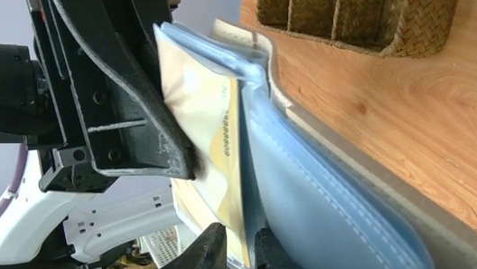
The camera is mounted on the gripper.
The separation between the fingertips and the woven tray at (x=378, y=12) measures 34.4 centimeters.
